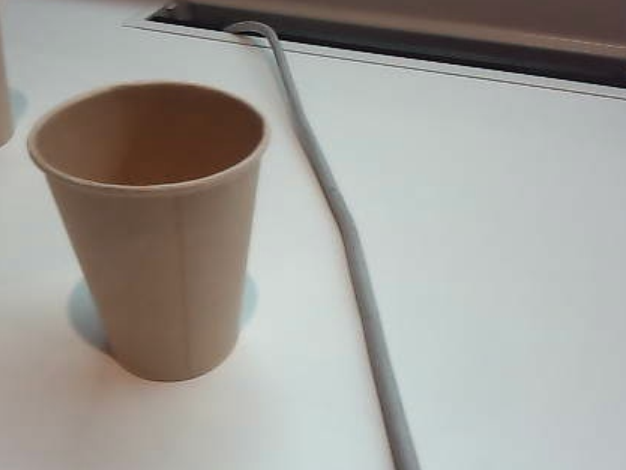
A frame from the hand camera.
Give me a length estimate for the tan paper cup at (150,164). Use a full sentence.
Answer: The estimated length of the tan paper cup at (150,164) is 0.105 meters.
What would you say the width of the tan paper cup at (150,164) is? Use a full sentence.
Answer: The span of the tan paper cup at (150,164) from edge to edge is 0.062 meters.
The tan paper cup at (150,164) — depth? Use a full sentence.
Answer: From where the picture was taken, the tan paper cup at (150,164) is about 0.264 meters away.
